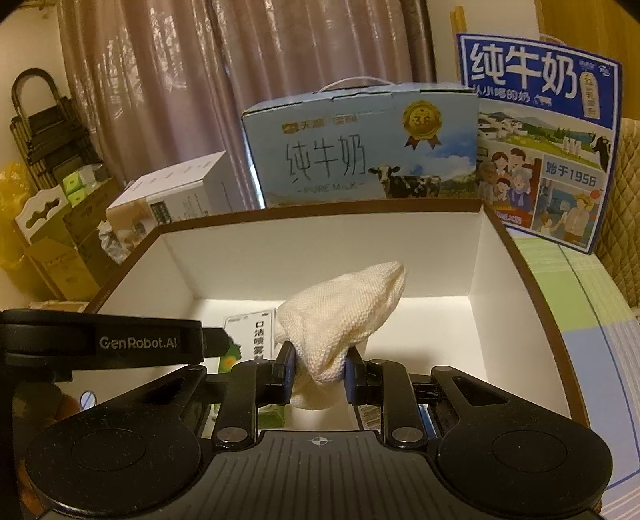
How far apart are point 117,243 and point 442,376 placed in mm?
1112

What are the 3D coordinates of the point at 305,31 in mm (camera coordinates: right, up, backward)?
(-59, 1010, -923)

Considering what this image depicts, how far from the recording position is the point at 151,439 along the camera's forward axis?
1.95 inches

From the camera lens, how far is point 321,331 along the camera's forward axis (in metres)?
0.123

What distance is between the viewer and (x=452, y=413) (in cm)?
6.5

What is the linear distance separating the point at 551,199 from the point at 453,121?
0.183 m

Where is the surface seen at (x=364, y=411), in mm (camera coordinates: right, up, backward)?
(31, -94, -193)

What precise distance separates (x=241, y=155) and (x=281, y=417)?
1243mm

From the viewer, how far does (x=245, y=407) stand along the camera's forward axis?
0.067m

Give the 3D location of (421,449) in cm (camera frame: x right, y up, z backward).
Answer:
(2.2, -3.7, -5.3)

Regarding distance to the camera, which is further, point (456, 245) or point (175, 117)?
point (175, 117)

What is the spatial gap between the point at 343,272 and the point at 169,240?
0.201 m

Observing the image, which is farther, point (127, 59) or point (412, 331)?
point (127, 59)

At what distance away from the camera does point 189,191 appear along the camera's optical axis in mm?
355

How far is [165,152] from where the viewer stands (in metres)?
1.281

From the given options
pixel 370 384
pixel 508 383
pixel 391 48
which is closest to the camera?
pixel 370 384

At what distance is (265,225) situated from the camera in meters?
0.282

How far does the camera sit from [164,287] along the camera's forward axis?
313mm

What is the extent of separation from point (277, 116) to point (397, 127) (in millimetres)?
135

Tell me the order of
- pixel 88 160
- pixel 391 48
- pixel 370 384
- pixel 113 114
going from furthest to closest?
1. pixel 88 160
2. pixel 113 114
3. pixel 391 48
4. pixel 370 384

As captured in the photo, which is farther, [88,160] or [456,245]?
[88,160]

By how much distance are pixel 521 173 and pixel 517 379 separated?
0.302 m

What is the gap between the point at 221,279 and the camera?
337 mm
